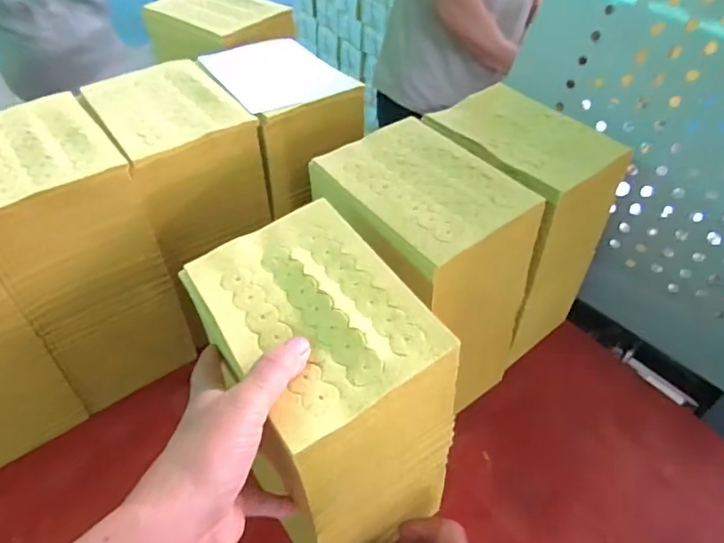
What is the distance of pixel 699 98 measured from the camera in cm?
49.1

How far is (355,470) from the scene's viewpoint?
335 mm

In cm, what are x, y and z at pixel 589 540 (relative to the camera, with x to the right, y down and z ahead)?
(19.8, 23.4, 45.5)

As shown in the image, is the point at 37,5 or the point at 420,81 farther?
the point at 37,5

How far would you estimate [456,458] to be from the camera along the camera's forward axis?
1.646 feet

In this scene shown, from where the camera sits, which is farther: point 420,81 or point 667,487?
point 420,81

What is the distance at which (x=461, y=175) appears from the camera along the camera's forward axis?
1.414ft

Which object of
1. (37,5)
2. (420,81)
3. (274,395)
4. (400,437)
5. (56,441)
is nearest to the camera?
(274,395)

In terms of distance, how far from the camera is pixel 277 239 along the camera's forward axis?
0.373 m

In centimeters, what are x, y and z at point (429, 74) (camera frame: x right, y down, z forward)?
(15.5, -45.3, 119.9)

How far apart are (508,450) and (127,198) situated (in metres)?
0.419

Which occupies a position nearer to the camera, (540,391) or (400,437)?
(400,437)

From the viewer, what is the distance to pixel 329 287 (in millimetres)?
343

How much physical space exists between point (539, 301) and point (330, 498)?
0.296m

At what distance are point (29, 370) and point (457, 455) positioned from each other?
0.392 meters

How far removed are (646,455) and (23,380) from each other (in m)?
0.580

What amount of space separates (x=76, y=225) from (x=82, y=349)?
12.5 cm

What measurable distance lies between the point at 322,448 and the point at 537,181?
0.924 feet

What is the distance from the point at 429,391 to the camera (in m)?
0.336

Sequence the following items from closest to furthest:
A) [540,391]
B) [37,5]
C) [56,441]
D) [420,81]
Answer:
[56,441] < [540,391] < [420,81] < [37,5]

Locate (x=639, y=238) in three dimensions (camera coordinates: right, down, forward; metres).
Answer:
(0.304, -0.037, 0.574)

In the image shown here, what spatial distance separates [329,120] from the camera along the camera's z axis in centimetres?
51.5

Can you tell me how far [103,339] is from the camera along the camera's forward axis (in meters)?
0.477
